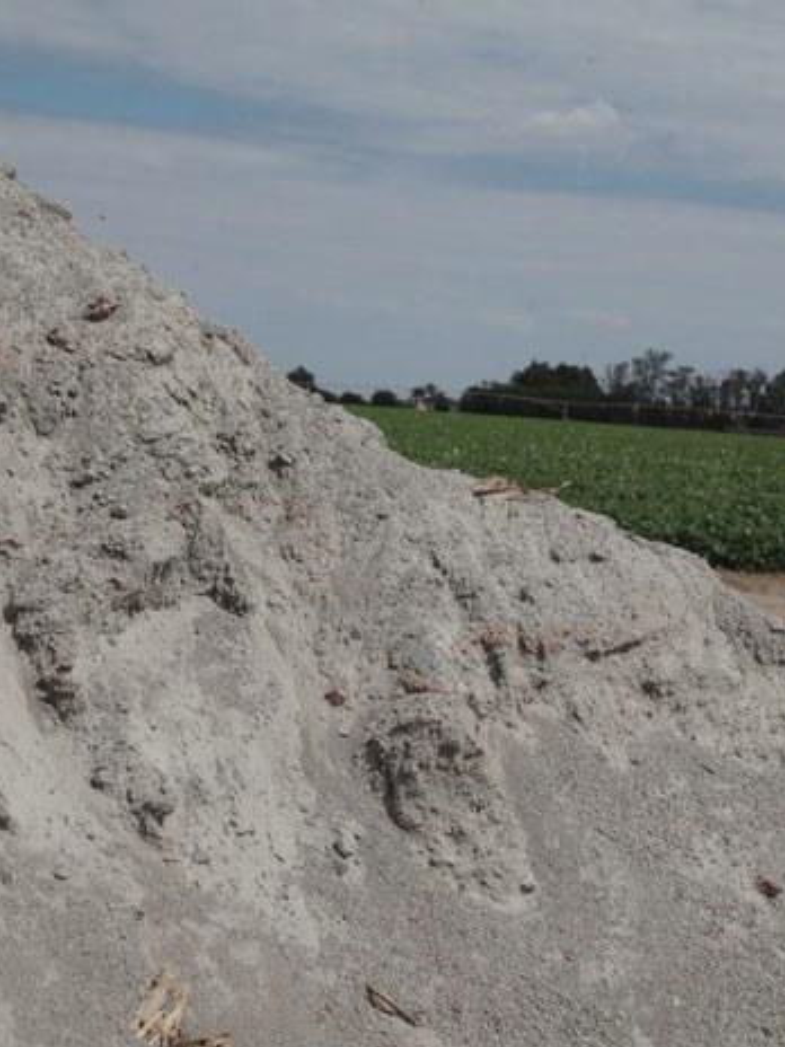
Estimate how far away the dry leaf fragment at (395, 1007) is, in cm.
522.3
